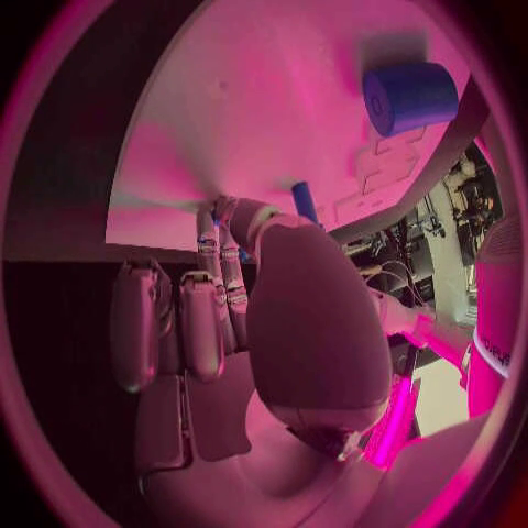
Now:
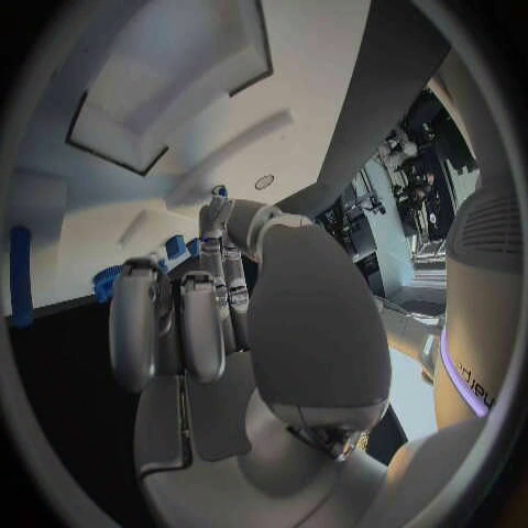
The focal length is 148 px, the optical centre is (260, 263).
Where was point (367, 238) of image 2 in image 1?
[426, 259]
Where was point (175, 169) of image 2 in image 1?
[355, 191]
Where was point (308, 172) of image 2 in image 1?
[395, 199]
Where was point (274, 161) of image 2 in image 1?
[385, 194]
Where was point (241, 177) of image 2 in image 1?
[371, 200]
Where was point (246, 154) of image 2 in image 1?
[380, 191]
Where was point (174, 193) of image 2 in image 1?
[345, 200]
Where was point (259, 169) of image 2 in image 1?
[379, 197]
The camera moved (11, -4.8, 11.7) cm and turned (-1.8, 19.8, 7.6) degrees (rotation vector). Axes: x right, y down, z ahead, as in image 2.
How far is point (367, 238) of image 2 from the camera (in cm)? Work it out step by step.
Same point in image 1: (426, 259)
Lens distortion: too large to triangulate
Estimated depth ≈ 134.8 cm
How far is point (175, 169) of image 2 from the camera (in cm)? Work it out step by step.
Same point in image 1: (355, 191)
Lens distortion: too large to triangulate
Estimated depth ≈ 8.1 cm
